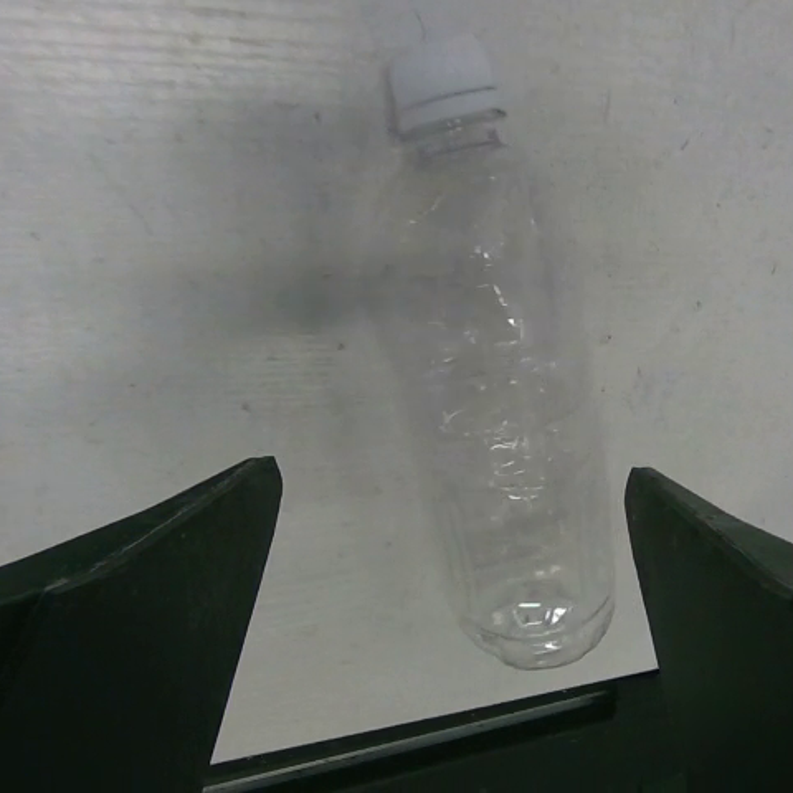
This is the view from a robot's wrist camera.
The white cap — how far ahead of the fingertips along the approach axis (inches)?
5.0
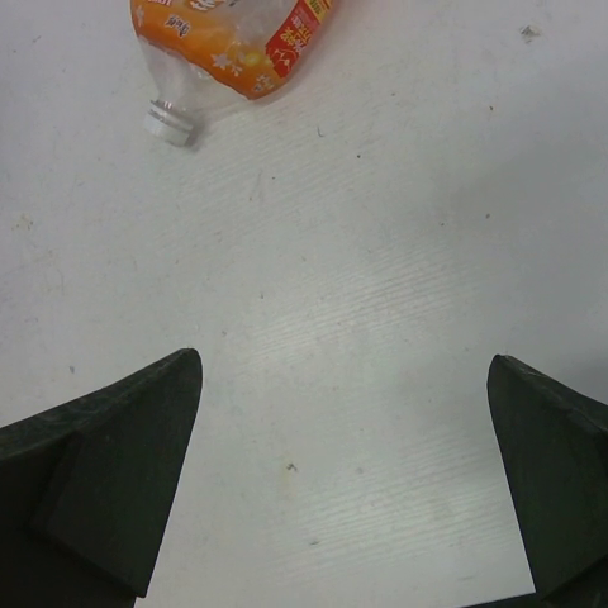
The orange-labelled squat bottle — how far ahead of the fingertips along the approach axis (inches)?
8.9
